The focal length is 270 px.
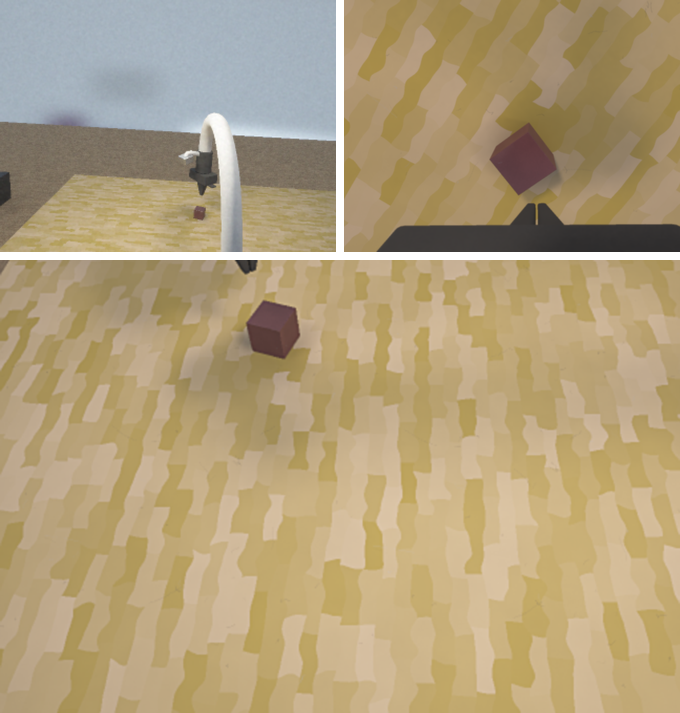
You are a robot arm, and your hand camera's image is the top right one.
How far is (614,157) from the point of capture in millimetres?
221

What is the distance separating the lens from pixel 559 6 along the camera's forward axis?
7.89 inches

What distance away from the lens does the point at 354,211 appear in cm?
25.1

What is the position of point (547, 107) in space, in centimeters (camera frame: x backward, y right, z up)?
(-21.7, 2.9, 1.5)

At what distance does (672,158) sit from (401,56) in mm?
238

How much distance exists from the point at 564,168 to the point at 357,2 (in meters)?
0.209

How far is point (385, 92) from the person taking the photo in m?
0.226

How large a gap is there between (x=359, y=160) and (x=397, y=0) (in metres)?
0.137

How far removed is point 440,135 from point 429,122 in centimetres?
1.5

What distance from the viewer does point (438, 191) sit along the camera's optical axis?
0.788 ft

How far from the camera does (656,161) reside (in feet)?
0.718

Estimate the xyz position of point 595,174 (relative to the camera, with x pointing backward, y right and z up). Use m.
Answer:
(-0.225, 0.072, -0.041)

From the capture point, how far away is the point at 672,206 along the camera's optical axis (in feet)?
0.741

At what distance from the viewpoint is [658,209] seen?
22.7 cm

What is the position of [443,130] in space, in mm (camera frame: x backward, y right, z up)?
(-228, -57, -4)

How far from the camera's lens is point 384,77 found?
8.79 inches
